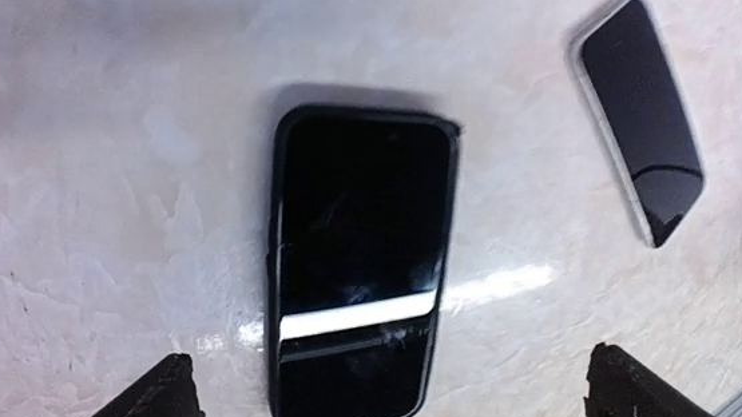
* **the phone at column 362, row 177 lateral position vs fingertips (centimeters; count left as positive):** +1.0
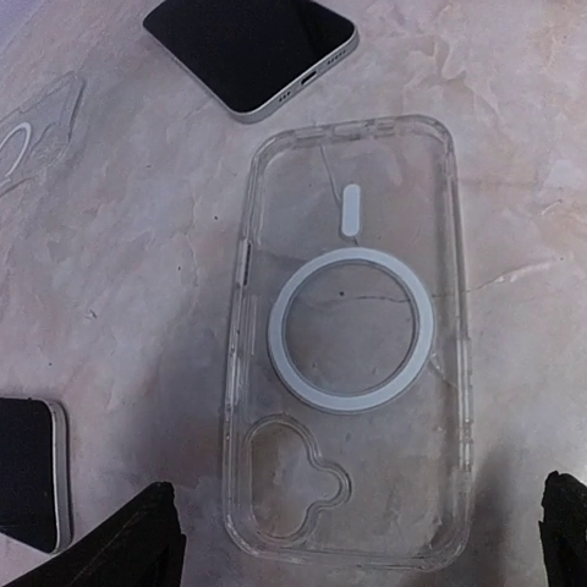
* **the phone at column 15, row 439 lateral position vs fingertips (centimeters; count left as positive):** +15.9
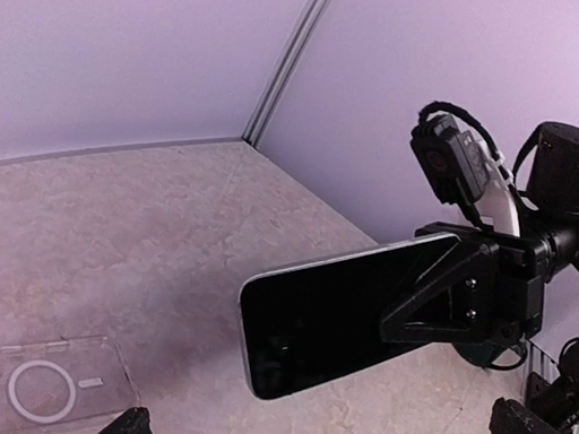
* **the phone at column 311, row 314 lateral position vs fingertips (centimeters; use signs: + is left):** +0.4
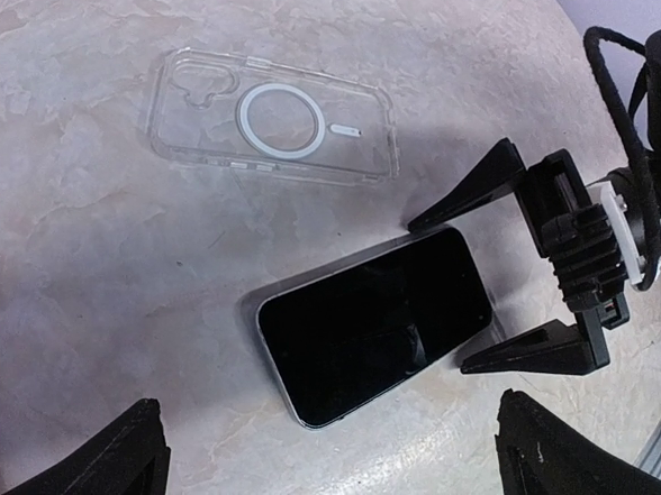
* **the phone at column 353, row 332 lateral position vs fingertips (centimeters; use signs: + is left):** -1.3
